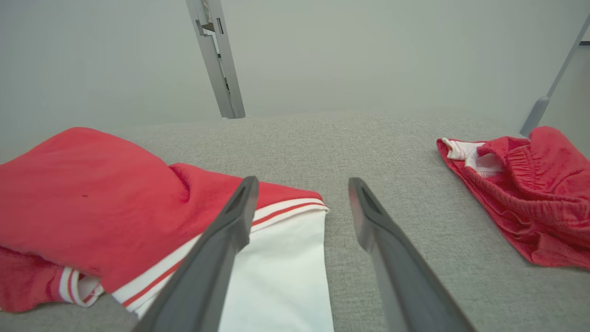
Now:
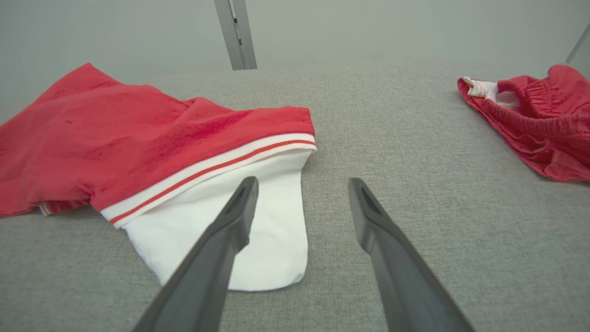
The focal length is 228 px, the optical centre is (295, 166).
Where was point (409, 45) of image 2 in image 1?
[392, 85]
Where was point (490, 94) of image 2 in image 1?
[470, 160]
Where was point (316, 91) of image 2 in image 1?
[292, 151]
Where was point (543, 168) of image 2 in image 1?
[530, 251]
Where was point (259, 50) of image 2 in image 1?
[245, 92]
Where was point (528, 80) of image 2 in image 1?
[509, 142]
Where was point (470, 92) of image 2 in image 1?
[449, 155]
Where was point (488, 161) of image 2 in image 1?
[470, 242]
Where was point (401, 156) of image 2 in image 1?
hidden
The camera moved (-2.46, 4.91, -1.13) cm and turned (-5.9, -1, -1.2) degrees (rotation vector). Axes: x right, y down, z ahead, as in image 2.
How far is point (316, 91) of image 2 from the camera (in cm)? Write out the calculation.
In image 1: (292, 151)
Lens distortion: small
Corrected for the turn = (292, 151) rotated by (5.9, 1, 1.2) degrees = (297, 127)
Disparity in y = 127 − 91 = 36 px
Pixels from centre = 127 − 166 = -39 px
Depth = (focal length × move down − pixels from centre × move ahead) ÷ disparity = (228 × 4.91 − (-39) × (-1.13)) ÷ 36 = (1119.48 − 44.07) ÷ 36 = 1075.41 ÷ 36 = 29.9 cm
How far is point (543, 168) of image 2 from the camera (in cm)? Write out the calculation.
In image 1: (530, 251)
Lens distortion: too large to triangulate
Depth ≈ 17.6 cm
